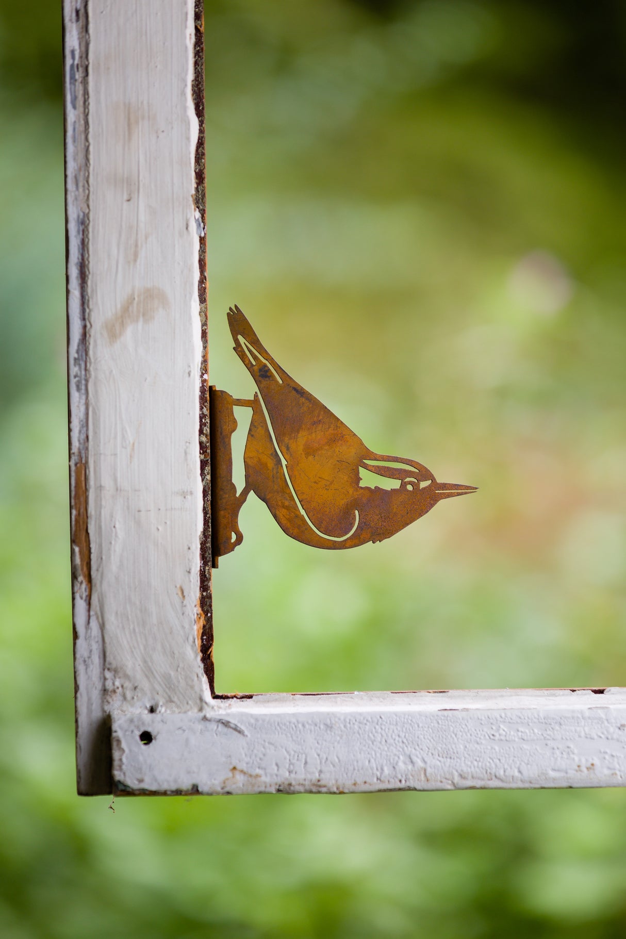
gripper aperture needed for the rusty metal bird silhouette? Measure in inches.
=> 4.4 inches.
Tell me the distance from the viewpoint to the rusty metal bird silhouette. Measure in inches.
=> 19.1 inches.
